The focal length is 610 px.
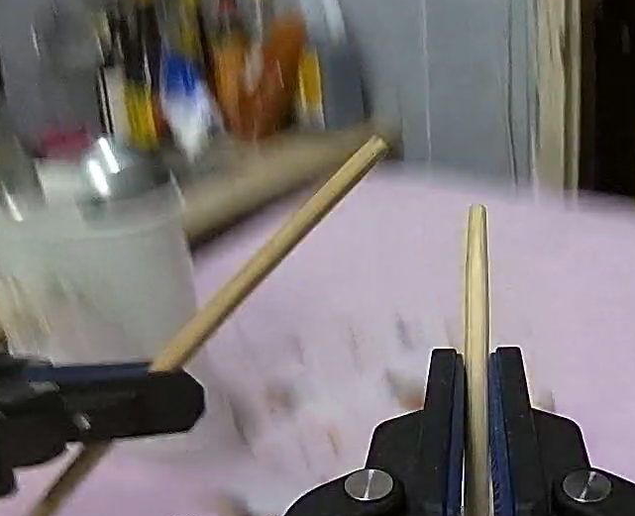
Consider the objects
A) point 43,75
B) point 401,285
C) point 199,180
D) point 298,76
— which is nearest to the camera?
point 401,285

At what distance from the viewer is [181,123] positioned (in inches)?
34.95

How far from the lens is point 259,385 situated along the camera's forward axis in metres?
0.343

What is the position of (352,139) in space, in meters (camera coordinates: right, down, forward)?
(0.047, -0.167, 0.853)

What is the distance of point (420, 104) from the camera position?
0.859 m

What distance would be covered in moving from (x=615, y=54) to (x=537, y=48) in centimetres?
79.6

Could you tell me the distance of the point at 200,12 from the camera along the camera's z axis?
1009 mm

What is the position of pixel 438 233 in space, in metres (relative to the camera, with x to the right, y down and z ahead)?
(0.099, -0.020, 0.493)

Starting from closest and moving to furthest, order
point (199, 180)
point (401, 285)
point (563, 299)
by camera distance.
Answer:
point (563, 299) → point (401, 285) → point (199, 180)

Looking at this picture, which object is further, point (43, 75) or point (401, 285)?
point (43, 75)

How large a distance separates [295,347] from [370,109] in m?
0.610

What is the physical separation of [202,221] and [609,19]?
1.224 metres

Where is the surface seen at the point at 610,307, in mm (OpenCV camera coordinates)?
(185, 34, 357)

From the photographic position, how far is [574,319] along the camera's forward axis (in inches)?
13.98

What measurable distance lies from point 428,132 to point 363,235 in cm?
41.2

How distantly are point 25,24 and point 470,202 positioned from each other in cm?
80.9

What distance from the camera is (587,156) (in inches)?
33.41

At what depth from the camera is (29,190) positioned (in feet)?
1.096

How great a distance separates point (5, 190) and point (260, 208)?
369mm

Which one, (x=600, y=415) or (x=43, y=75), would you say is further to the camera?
(x=43, y=75)

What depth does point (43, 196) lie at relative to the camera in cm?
34.1

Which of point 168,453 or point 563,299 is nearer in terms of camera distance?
point 168,453

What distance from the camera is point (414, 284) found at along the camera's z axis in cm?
42.5
